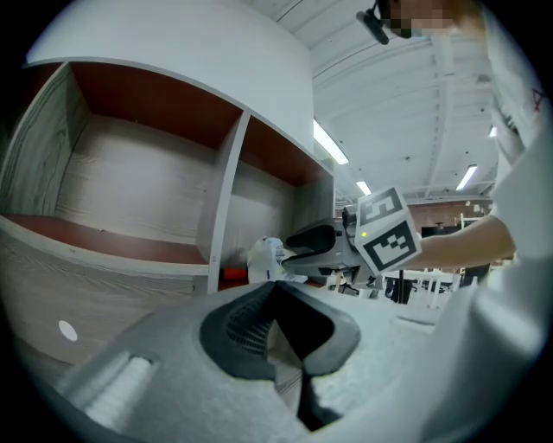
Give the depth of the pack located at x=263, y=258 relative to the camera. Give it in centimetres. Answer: around 21.7 centimetres
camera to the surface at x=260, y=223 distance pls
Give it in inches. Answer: around 12.6 inches
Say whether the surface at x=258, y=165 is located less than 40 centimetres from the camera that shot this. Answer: yes
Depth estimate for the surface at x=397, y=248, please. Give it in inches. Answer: around 4.1 inches
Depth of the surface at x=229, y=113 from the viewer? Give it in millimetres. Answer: around 153 millimetres
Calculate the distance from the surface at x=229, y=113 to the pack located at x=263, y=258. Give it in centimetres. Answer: around 23.4 centimetres
